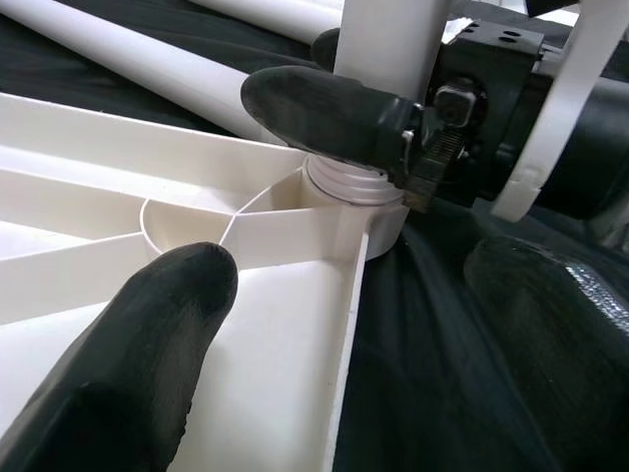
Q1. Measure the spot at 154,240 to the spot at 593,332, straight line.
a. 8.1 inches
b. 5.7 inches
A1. b

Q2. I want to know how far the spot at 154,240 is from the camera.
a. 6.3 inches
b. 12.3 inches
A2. a

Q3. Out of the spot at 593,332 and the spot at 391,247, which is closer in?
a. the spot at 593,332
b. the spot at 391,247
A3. a

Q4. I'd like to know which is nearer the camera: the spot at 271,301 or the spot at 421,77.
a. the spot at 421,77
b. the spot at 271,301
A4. a

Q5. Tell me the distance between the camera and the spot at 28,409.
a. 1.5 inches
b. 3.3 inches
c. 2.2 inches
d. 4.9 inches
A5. c

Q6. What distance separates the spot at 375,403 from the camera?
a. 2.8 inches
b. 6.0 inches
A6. b

